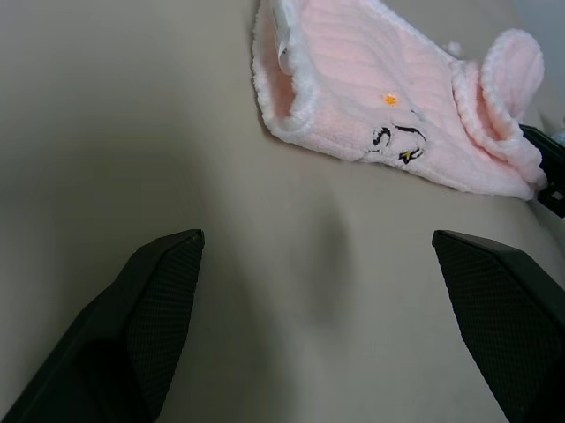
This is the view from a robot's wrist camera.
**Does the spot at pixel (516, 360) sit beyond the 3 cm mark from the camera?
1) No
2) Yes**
2) Yes

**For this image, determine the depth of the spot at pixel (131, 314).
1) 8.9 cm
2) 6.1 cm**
2) 6.1 cm

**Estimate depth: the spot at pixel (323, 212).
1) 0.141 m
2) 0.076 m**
1) 0.141 m

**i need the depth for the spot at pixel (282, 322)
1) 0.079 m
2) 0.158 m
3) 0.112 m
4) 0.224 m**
3) 0.112 m

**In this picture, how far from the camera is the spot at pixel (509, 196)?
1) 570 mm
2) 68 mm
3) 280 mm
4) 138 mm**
3) 280 mm

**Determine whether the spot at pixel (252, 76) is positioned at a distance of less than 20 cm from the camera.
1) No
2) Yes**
2) Yes

